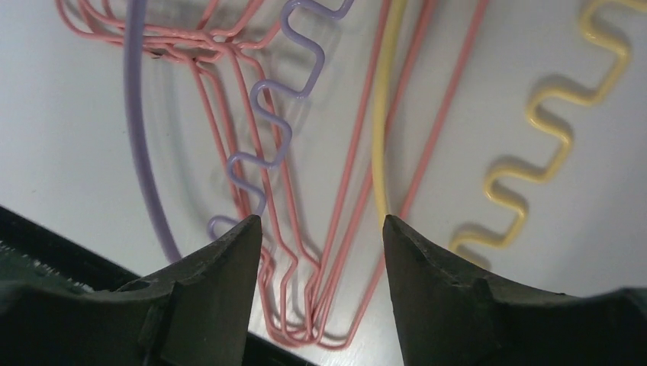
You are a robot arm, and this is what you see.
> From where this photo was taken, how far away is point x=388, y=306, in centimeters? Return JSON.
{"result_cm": 24.0}
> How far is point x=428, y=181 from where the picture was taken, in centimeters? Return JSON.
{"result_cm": 20.5}
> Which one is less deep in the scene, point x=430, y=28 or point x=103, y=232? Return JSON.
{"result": "point x=430, y=28"}
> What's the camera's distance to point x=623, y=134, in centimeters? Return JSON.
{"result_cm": 17.4}
